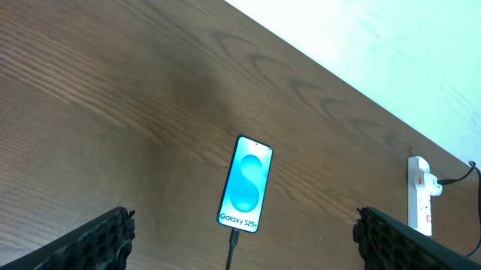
Where does the phone at pixel (246, 184) sit laterally compared with the fingertips in millimeters? Number only. Count right as positive.
Answer: 8
